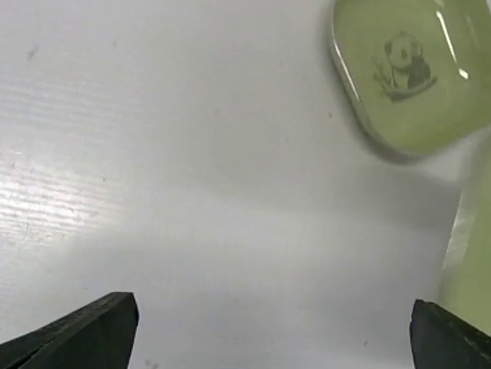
Question: In this image, is the green plate at (418, 52) less than 450mm from the tips of the fingers?
Answer: yes

